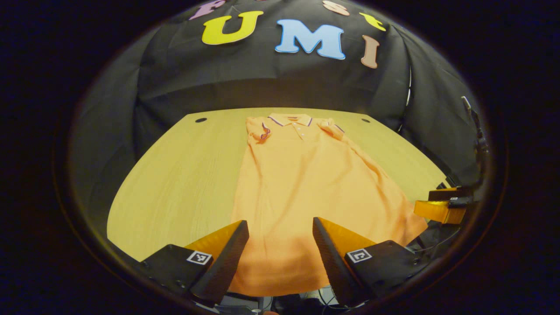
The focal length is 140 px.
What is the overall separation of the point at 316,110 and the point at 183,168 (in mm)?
743

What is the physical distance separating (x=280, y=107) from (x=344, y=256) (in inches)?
31.68

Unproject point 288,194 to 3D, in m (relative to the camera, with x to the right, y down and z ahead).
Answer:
(0.016, 0.073, 0.258)

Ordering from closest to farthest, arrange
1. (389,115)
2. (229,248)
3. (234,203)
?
(229,248), (234,203), (389,115)

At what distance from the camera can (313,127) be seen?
20.19 inches

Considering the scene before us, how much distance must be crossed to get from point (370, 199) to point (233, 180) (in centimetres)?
29.4

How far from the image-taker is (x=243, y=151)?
372mm

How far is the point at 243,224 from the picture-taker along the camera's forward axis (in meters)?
0.132

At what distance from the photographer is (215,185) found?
0.267 m

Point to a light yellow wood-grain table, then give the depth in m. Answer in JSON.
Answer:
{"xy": [183, 175], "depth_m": 0.282}

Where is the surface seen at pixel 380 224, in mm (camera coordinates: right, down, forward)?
(193, 139, 187)

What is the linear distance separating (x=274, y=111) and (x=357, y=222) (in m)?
0.665

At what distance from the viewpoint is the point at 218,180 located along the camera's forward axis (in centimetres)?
28.0

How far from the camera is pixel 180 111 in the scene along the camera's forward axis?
25.81 inches

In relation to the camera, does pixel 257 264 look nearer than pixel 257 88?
Yes

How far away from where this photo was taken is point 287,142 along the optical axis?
0.412m

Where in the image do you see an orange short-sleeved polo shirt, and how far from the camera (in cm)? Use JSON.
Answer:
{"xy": [301, 183], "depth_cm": 27.6}

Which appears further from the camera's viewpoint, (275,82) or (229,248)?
(275,82)

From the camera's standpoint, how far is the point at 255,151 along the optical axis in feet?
1.153
